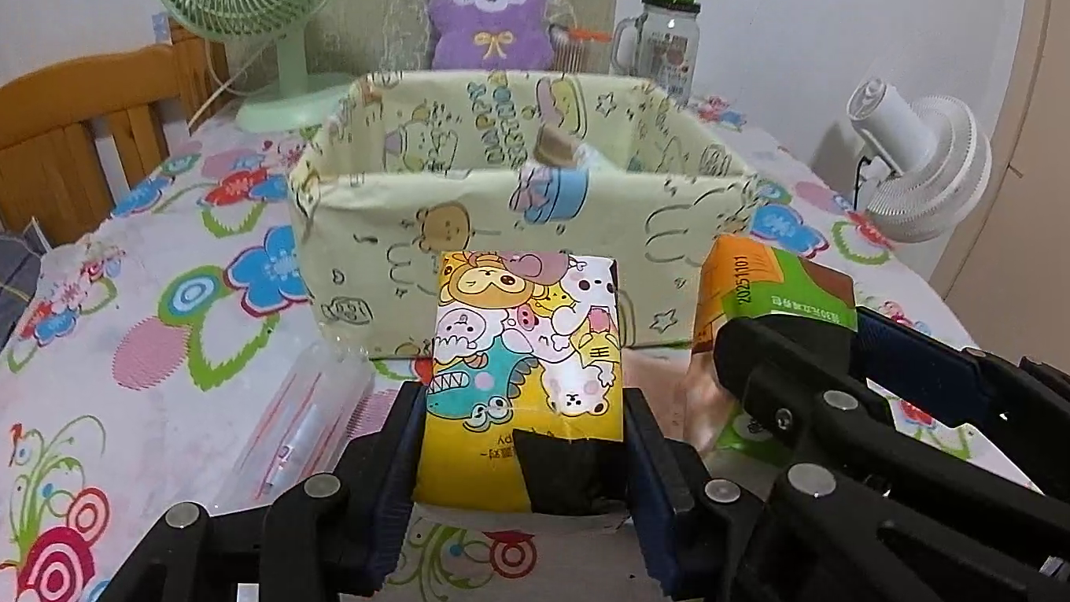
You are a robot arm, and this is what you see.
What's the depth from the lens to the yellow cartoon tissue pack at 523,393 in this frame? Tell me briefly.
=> 4.1in.
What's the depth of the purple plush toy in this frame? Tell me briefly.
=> 19.3in.
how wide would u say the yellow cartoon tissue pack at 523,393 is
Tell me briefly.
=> Just about 1.7in.
